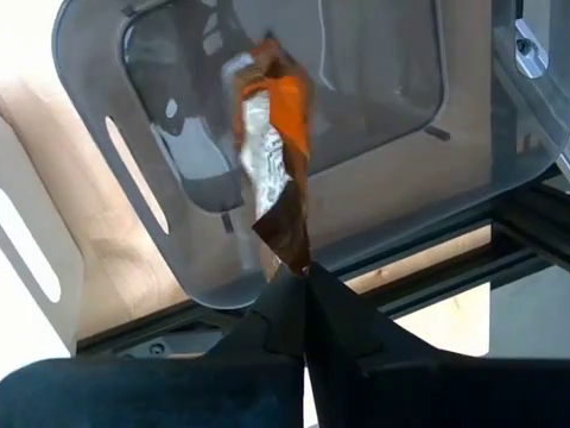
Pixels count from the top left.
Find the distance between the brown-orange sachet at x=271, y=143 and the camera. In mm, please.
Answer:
106 millimeters
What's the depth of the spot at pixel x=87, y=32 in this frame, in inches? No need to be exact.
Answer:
7 inches
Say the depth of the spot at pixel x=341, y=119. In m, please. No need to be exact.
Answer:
0.24 meters
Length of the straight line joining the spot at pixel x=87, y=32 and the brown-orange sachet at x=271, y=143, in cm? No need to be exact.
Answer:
14 centimeters
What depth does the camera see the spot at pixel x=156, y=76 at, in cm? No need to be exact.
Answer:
20 centimeters
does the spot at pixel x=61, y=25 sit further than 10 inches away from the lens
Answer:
no
